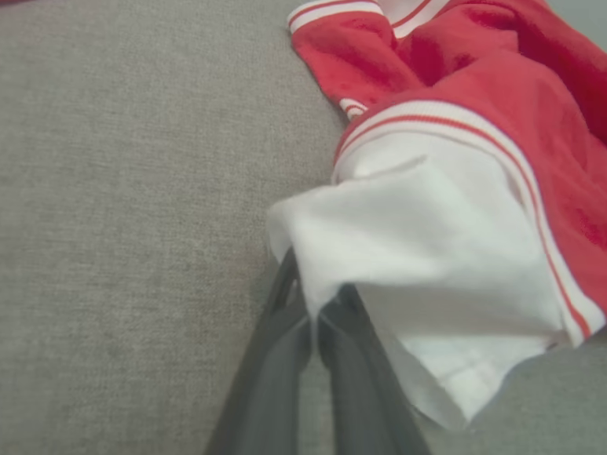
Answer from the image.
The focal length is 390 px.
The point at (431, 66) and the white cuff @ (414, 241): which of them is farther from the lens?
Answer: The point at (431, 66)
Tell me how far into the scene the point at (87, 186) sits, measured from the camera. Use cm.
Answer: 13.1 cm
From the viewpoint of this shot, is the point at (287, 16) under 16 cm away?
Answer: No
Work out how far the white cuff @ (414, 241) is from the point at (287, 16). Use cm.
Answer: 21.4 cm
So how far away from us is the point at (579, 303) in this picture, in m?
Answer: 0.120 m
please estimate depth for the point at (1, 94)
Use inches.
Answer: 5.5 in
